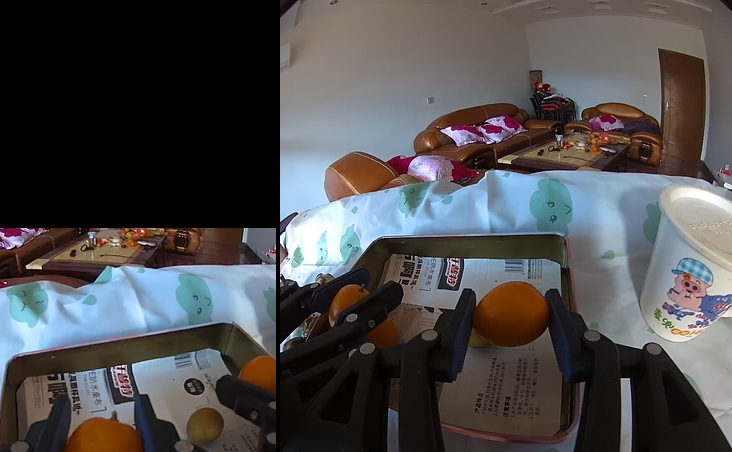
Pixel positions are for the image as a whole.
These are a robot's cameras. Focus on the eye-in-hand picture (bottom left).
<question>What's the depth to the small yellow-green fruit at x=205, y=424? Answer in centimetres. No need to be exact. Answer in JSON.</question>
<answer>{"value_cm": 16}</answer>
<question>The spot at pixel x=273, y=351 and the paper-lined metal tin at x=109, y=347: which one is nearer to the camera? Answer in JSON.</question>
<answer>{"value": "paper-lined metal tin at x=109, y=347"}</answer>
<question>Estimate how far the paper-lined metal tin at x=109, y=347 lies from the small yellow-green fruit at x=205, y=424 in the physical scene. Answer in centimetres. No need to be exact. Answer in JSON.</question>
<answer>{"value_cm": 9}</answer>
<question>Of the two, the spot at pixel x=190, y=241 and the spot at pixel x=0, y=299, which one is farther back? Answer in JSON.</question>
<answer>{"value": "spot at pixel x=190, y=241"}</answer>
